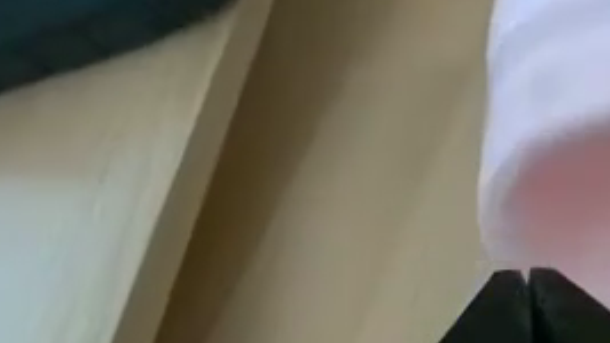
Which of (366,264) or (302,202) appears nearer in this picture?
(366,264)

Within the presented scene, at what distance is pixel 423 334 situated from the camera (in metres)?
0.18

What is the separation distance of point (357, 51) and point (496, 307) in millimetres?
174

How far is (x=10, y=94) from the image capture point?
25.7cm

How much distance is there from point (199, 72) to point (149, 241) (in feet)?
0.18

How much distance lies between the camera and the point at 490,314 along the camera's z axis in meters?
0.09

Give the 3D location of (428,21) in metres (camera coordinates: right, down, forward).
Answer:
(0.041, -0.050, 0.244)

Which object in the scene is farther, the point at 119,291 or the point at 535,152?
the point at 119,291

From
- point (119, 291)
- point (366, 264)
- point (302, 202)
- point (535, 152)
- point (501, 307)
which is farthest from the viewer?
point (302, 202)

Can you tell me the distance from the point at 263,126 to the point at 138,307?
93 millimetres

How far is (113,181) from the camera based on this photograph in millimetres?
204

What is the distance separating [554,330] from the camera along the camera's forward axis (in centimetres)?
8.0

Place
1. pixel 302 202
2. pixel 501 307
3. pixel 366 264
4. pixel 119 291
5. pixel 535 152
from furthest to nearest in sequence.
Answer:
pixel 302 202 > pixel 366 264 > pixel 119 291 > pixel 535 152 > pixel 501 307

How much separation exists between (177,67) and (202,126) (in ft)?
0.08

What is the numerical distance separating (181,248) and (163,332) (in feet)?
0.14

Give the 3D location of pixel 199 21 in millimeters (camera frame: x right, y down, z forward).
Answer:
(-30, -44, 229)

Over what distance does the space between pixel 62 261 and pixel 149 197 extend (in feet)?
0.09

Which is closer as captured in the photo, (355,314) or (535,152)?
(535,152)

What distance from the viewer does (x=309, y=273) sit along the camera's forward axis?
207 mm

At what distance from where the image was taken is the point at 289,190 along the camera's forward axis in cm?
23.0

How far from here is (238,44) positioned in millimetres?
223

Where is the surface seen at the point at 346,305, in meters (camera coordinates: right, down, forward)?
(0.011, 0.035, 0.194)

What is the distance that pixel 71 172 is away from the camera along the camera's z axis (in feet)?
0.71
